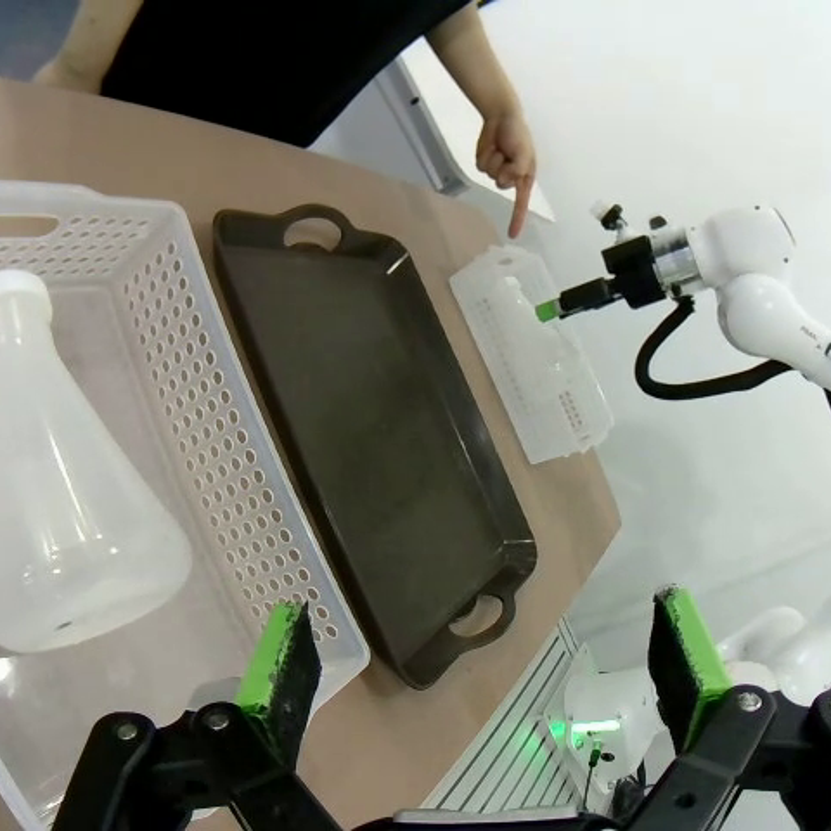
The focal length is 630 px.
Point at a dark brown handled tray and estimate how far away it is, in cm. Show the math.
Position in the image: (376, 450)
Edge pixels: (283, 214), (475, 648)
Size in pixels = √((475 - 283)² + (648 - 214)²) = 475 px
True size ≈ 39.7 cm
Depth = focal length · true size / size in pixels = 630 · 39.7 / 475 = 52.7 cm
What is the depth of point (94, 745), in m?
0.078
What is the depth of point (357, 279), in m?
0.606
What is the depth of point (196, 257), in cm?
32.4
